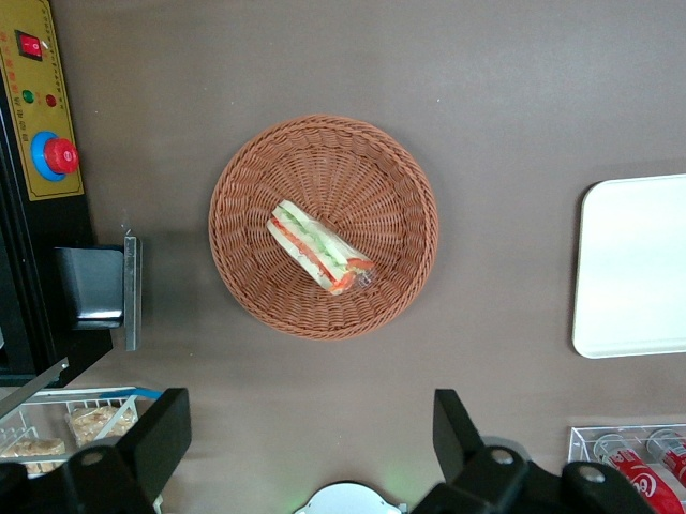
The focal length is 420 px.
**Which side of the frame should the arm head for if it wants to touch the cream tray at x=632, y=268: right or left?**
right

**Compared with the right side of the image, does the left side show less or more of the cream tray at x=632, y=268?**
less

